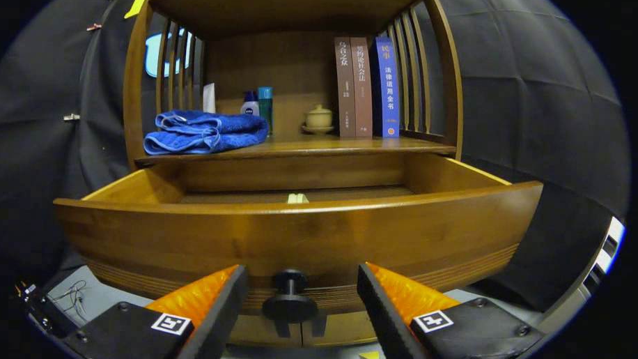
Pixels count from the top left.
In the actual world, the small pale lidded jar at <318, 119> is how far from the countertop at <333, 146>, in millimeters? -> 230
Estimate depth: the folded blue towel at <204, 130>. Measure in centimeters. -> 30.9
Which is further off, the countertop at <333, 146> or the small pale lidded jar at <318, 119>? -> small pale lidded jar
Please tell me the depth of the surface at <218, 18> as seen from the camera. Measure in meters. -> 0.386
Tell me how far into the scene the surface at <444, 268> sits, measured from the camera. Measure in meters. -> 0.169
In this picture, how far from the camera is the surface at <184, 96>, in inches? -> 18.4
